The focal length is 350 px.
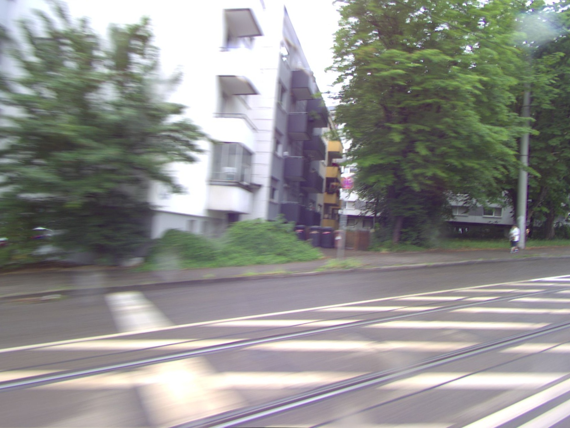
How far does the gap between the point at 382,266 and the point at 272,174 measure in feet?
34.5

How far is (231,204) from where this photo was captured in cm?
1437

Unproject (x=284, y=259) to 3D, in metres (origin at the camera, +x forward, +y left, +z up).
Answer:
(12.58, 0.02, -1.57)

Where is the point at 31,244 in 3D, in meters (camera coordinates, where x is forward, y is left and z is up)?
(9.11, 6.78, -0.79)

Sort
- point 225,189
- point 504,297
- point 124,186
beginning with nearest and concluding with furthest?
point 504,297 < point 124,186 < point 225,189

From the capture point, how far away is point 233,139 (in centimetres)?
1444

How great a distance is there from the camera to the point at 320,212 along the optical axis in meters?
38.5

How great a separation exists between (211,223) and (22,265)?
7.52 meters

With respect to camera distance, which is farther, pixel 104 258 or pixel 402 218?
pixel 402 218

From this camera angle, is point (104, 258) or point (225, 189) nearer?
point (104, 258)

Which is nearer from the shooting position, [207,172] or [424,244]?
[207,172]

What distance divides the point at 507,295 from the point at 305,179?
19.9m

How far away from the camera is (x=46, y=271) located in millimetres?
9122

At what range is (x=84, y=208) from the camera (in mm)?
9578

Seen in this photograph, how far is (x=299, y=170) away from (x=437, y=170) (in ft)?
31.3

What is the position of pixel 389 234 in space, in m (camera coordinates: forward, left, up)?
(19.33, -5.65, -1.07)

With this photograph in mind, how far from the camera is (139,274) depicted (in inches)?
361

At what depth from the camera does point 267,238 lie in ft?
42.9

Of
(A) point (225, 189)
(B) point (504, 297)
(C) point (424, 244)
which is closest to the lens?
(B) point (504, 297)

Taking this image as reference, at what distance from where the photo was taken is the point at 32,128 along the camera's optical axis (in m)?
7.90

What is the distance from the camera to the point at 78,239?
990 centimetres

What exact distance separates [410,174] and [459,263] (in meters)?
4.04

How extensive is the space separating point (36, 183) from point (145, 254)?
3.94 metres
